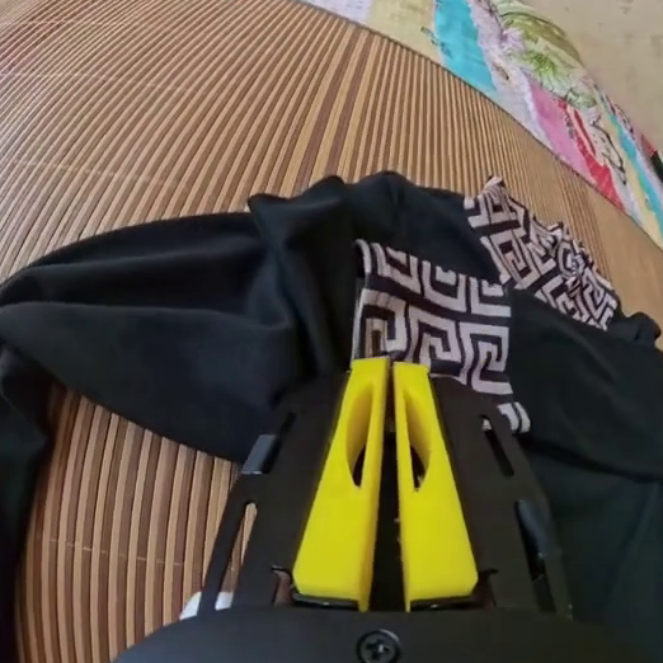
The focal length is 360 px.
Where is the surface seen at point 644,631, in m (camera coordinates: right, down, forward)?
(0.310, 0.306, 0.183)

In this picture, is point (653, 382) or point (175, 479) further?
point (653, 382)

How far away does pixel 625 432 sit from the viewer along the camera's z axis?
0.821 ft

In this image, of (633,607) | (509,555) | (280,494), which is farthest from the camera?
(633,607)

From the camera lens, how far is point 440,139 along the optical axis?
12.46 inches

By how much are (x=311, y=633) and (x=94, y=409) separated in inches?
5.81

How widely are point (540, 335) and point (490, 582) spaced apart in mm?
228

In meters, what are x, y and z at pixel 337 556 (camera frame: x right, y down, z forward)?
(0.000, 0.044, 0.062)

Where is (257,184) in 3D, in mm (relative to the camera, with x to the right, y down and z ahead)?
(-49, -93, 220)

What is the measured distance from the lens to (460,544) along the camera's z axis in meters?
0.060

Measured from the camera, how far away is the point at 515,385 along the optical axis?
0.718ft

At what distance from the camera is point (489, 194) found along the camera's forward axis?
271mm

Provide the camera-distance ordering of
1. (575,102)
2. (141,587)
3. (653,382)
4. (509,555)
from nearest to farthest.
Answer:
(509,555), (141,587), (653,382), (575,102)

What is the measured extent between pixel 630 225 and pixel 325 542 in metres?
0.723

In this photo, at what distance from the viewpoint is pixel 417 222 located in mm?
238

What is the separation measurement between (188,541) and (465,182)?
1.123 feet

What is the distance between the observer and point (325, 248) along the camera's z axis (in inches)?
7.33

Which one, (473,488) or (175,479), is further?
(175,479)

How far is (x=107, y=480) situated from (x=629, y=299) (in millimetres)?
580

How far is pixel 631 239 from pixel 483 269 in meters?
0.473

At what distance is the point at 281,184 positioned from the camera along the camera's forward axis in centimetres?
22.6

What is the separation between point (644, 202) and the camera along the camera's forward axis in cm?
58.9

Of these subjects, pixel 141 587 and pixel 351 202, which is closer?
pixel 141 587
